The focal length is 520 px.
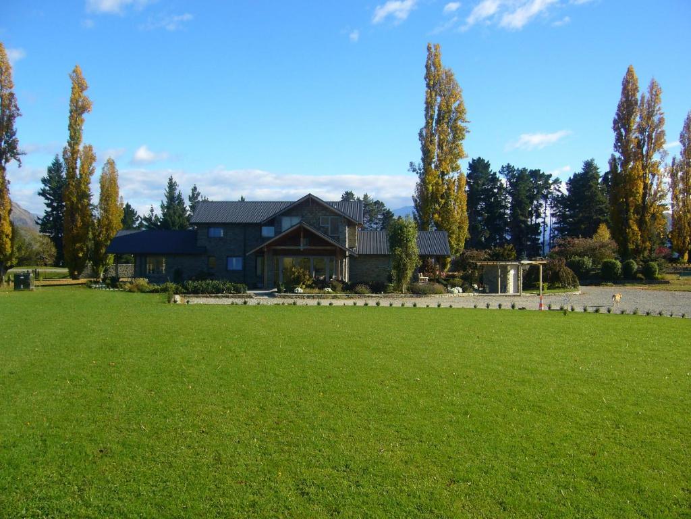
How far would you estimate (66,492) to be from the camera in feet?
17.1

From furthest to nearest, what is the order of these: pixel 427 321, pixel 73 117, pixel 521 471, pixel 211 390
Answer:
pixel 73 117 → pixel 427 321 → pixel 211 390 → pixel 521 471

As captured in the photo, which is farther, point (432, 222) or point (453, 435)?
point (432, 222)

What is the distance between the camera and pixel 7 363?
10.0 m

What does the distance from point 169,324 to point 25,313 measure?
6.21 meters

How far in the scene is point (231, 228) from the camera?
37656mm

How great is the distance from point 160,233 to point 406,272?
20.5m

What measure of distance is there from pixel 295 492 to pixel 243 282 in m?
32.4

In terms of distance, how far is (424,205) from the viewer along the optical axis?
141 ft

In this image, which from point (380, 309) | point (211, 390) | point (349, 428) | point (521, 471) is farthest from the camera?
point (380, 309)

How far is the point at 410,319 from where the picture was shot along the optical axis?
58.2ft

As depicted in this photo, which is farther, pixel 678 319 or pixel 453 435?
pixel 678 319

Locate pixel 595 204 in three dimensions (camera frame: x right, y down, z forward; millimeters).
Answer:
(30472, -6703, 63406)

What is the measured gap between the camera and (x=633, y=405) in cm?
782

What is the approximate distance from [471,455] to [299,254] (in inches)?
1120

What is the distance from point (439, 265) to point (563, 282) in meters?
8.82

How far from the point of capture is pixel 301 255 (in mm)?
33969

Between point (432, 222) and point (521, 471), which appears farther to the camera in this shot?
point (432, 222)

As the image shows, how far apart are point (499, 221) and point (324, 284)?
43.2m

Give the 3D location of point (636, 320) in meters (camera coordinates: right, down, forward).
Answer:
(10.11, 2.12, 18.06)

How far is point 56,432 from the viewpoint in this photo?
656 centimetres

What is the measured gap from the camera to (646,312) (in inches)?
795

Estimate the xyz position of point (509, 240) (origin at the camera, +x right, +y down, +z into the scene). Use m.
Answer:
(21.65, -2.45, 68.81)
